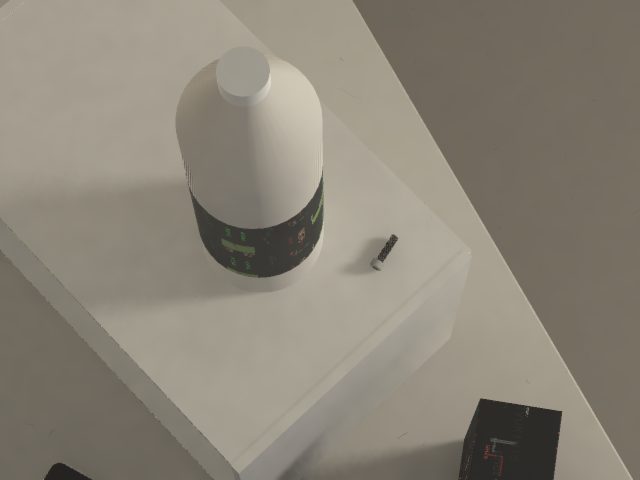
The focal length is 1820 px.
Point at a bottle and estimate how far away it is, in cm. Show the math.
Location: (254, 168)
Edges: (188, 184), (322, 153)
Apparent size = sqrt((322 - 188)**2 + (184 - 153)**2) = 138 px
True size ~ 8.8 cm
Distance = focal length * true size / apparent size = 1820 * 8.8 / 138 = 116.1 cm
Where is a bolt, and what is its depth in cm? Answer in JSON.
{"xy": [383, 253], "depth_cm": 129.5}
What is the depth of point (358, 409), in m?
1.45
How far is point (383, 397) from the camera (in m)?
1.51
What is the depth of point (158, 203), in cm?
131.4
